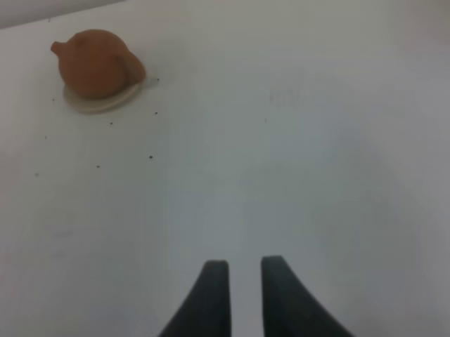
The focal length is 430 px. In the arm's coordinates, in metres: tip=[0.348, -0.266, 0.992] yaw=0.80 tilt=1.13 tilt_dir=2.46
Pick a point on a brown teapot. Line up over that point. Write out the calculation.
Brown teapot: at (95, 63)
Going straight down, the gripper lands: below the image
Gap right in the image ≈ -0.177 m
Gap up in the image ≈ 0.372 m
Image right, in the arm's axes = (cos(yaw), sin(yaw)) = (cos(0.80), sin(0.80)) = (0.697, 0.717)
Image up, in the arm's axes = (-sin(yaw), cos(yaw)) = (-0.717, 0.697)
Move = gap right × image right + gap up × image up = -0.177 × (0.697, 0.717) + 0.372 × (-0.717, 0.697) = (-0.390, 0.132) m
New position = tip + move = (0.348, -0.266) + (-0.390, 0.132) = (-0.042, -0.134) m
Length of the move = √((-0.390)² + 0.132²) = 0.412 m
Lined up before moving (within 0.02 m)? 0.412 ≥ 0.02, so no
